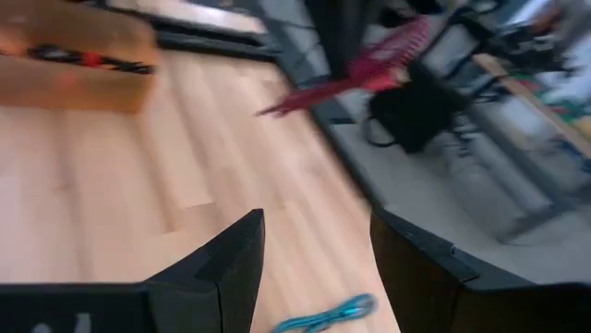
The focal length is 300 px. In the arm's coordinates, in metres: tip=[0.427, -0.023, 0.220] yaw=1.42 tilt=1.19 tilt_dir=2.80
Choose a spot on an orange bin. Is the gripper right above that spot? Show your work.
Orange bin: pixel (46, 84)
Spot straight below the gripper: below the image
Error right in the image ≈ -0.218 m
Error up in the image ≈ 0.223 m
Image right, in the arm's axes = (cos(yaw), sin(yaw)) = (cos(1.42), sin(1.42)) = (0.150, 0.989)
Image up, in the arm's axes = (-sin(yaw), cos(yaw)) = (-0.989, 0.150)
Move = error right * image right + error up * image up = -0.218 * (0.150, 0.989) + 0.223 * (-0.989, 0.150) = (-0.253, -0.182) m
Target = tip + move = (0.427, -0.023) + (-0.253, -0.182) = (0.174, -0.205) m
Distance to move = sqrt((-0.253)^2 + (-0.182)^2) = 0.312 m
Lined up (within 0.02 m)? 0.312 >= 0.02, so no
